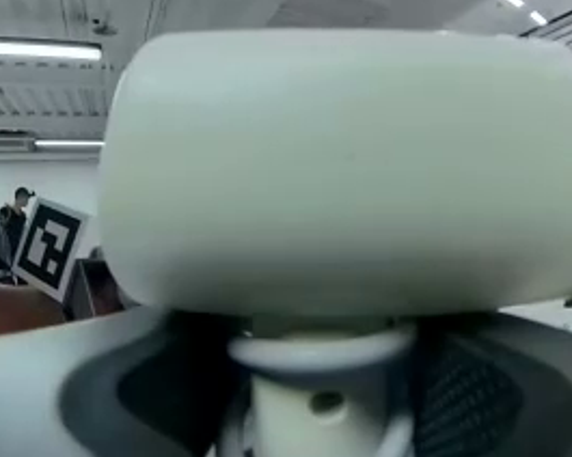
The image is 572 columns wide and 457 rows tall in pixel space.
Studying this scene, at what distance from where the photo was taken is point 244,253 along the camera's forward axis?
0.06m

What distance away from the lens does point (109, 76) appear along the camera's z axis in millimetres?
3255

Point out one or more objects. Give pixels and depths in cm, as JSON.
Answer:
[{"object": "barrel", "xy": [365, 164], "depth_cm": 5.6}]

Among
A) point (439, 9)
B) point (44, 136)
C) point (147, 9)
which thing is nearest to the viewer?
point (147, 9)

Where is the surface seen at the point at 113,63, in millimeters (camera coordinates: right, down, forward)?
(-1915, -1649, 3017)

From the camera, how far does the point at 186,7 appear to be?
7.318ft

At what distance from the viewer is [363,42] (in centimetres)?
5.7

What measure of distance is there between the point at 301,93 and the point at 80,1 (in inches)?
117.27

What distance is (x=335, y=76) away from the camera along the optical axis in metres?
0.06

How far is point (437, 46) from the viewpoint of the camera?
5.5 cm

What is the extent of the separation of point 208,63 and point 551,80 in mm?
73

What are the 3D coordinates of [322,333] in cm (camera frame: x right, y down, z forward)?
(0.8, 2.5, 7.9)

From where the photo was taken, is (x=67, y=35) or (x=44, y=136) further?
(x=44, y=136)

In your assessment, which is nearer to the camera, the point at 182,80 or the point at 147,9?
the point at 182,80

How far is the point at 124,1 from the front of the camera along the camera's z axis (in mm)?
2028

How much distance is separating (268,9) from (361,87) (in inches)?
98.63

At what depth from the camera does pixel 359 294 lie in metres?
0.07

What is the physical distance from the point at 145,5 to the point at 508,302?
9.739 feet
